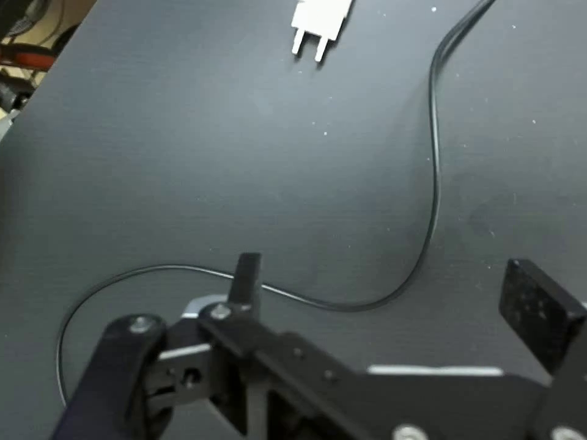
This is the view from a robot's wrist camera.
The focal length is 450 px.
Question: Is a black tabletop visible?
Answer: Yes.

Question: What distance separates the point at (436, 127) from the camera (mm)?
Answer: 354 mm.

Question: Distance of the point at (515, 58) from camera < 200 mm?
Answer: No.

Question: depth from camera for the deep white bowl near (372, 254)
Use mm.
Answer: This photo doesn't show any deep white bowl.

